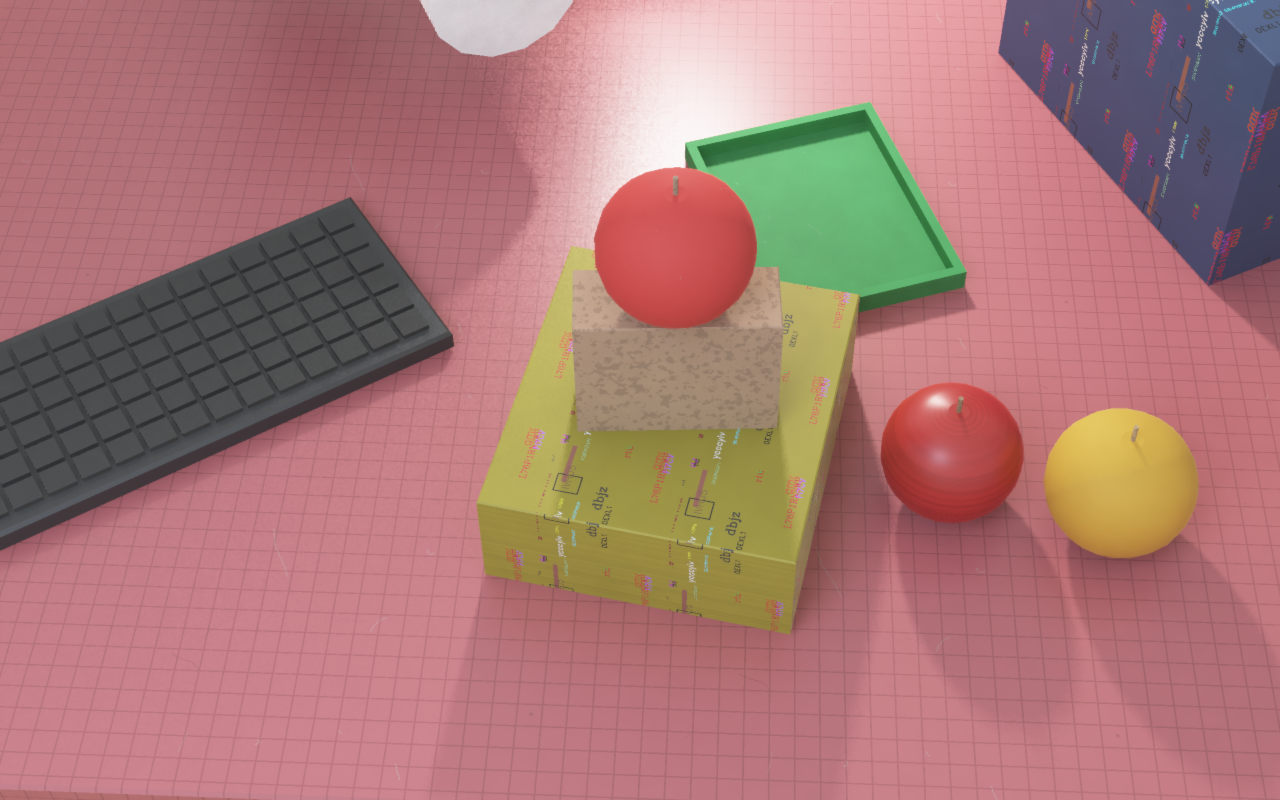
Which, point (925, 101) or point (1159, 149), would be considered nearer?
point (1159, 149)

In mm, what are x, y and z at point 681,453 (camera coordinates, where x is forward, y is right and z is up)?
(1003, 21, -27)

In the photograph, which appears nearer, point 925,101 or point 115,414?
point 115,414

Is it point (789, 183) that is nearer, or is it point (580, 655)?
point (580, 655)

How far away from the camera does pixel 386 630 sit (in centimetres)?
101.2

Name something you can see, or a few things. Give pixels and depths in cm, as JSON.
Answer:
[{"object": "keyboard", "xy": [201, 363], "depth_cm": 110.6}, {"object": "box", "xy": [677, 363], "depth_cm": 97.3}]

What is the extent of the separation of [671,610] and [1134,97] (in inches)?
16.42

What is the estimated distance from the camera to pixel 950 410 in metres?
1.01

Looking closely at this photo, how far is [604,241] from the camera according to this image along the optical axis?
0.92 meters

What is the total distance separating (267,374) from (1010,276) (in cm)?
43.0

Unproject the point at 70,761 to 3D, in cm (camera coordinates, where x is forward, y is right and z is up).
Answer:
(96.6, -27.5, -17.5)

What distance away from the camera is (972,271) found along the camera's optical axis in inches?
45.96

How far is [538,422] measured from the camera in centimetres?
101.7

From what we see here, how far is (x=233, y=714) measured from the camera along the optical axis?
3.222 ft

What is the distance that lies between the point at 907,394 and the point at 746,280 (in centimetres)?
21.2

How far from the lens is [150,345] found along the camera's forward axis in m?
1.11

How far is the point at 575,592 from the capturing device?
1.03m

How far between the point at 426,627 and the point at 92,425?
0.737 ft
